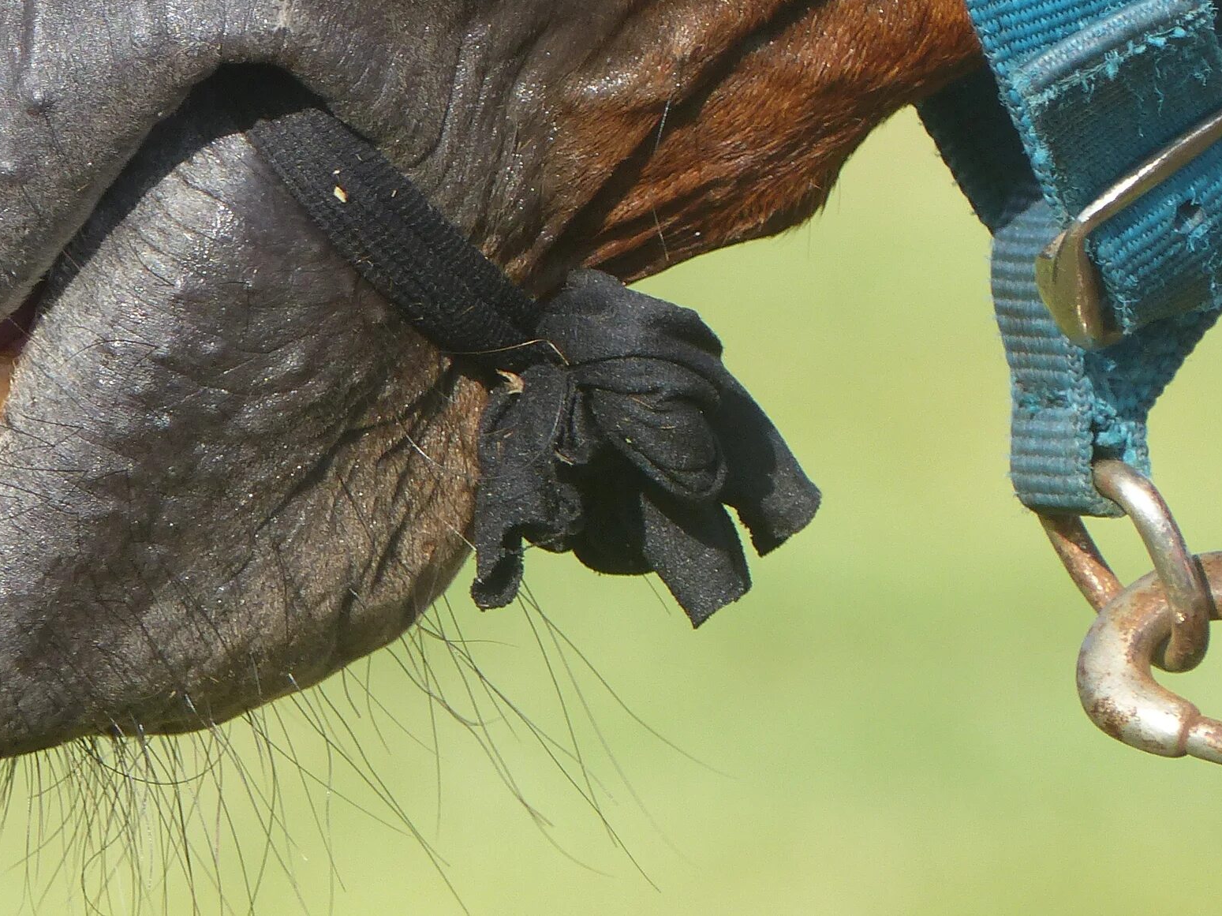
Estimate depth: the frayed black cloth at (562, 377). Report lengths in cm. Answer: 59.9
